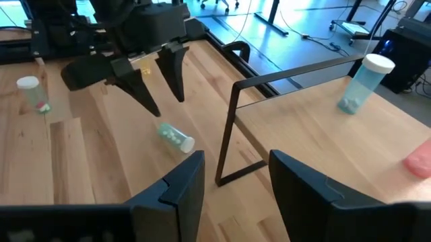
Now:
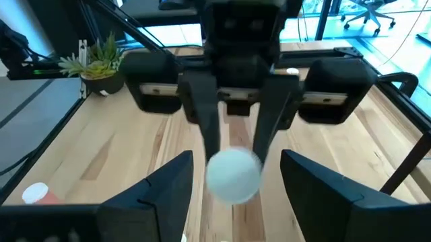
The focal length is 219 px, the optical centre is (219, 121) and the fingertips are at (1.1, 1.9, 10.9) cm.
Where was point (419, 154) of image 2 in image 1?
[234, 102]
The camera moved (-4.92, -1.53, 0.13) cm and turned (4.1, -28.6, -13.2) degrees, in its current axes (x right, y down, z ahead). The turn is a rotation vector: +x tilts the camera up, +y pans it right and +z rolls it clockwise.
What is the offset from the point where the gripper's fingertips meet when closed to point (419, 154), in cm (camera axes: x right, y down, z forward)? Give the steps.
Match in image 1: (234, 102)
Lens distortion: small
Without the rotation = (234, 102) rotated by (-4.1, 28.6, 13.2) degrees = (360, 135)
Disparity in x = 360 - 419 = -59 px
Pixels from centre = 360 - 219 = 141 px
Depth = (focal length · move right - pixels from centre · move ahead) / disparity = (219 · (-4.92) - 141 · 0.13) / (-59) = (-1077.48 - 18.33) / (-59) = -1095.81 / (-59) = 18.6 cm
Right of the camera ≈ 17.2 cm
Down from the camera ≈ 2.8 cm
Offset = (right, down, depth) - fingertips = (17.2, 2.8, 18.6) - (1.1, 1.9, 10.9) = (16.1, 0.9, 7.7) cm
Is that point where the fingertips would close? no
